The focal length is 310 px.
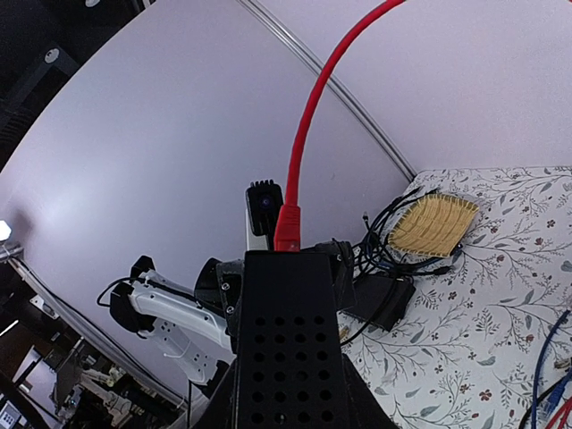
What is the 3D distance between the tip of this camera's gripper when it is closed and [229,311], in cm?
16.4

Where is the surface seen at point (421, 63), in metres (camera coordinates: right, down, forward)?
(0.278, -0.310, 0.541)

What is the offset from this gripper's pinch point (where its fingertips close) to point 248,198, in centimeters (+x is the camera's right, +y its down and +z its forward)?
(-4.0, -6.6, 20.7)

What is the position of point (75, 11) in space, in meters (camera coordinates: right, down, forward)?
(-2.069, -1.970, 2.013)

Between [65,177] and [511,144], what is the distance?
1092mm

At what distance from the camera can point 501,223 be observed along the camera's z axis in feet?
1.54

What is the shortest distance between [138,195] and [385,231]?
0.66m

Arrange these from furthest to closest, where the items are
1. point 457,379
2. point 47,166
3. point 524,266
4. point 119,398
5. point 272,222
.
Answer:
point 119,398
point 47,166
point 524,266
point 457,379
point 272,222

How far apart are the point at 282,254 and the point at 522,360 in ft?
1.28

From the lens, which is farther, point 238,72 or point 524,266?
point 238,72

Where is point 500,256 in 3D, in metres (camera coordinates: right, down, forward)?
(0.358, 0.072, 0.425)

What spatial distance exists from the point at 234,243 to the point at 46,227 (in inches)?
22.30

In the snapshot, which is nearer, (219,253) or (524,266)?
(524,266)

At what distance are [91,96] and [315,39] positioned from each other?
2.088 ft

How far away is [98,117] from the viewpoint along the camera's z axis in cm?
69.4

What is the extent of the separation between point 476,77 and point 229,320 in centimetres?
56.8

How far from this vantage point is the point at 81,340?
877 mm

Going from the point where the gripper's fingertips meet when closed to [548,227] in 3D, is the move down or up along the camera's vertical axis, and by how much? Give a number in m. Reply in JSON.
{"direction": "up", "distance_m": 0.029}

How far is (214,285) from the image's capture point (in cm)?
34.2

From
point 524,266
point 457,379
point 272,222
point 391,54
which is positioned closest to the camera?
point 272,222

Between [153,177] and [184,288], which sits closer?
[184,288]

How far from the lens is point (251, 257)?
92 millimetres

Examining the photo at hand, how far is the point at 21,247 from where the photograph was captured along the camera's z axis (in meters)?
0.67

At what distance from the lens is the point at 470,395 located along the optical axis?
299mm

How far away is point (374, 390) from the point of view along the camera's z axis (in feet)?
1.42

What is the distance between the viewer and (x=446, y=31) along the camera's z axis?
1.390 feet

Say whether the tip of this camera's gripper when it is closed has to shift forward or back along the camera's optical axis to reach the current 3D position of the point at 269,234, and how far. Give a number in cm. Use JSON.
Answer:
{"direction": "forward", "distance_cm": 21.1}
